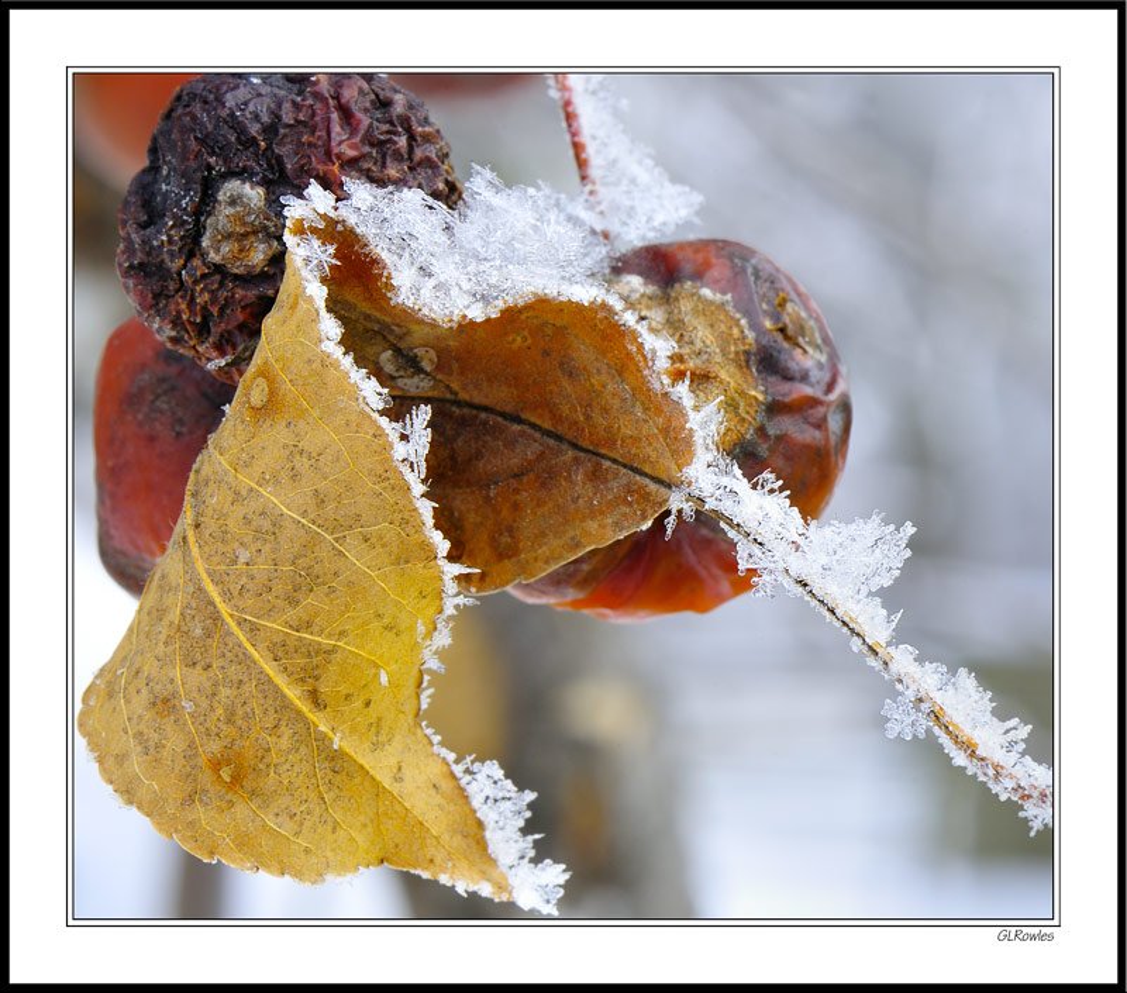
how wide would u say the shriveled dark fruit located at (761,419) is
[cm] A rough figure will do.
roughly 2 cm

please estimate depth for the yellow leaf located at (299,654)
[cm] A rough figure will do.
roughly 6 cm

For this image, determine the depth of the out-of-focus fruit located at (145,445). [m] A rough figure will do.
roughly 0.08 m

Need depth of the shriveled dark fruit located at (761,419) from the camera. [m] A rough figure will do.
roughly 0.07 m

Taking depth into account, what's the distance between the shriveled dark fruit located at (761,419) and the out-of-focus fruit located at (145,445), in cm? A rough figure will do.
roughly 3 cm

